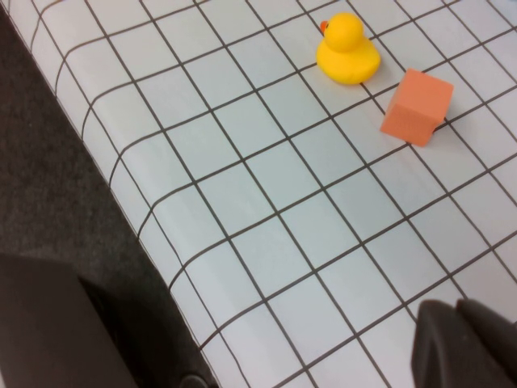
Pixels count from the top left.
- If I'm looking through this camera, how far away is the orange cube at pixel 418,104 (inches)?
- The camera is 13.9 inches from the orange cube at pixel 418,104.
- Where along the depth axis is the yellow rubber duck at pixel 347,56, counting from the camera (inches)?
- Its depth is about 15.0 inches.
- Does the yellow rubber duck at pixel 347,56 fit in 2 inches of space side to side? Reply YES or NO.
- YES
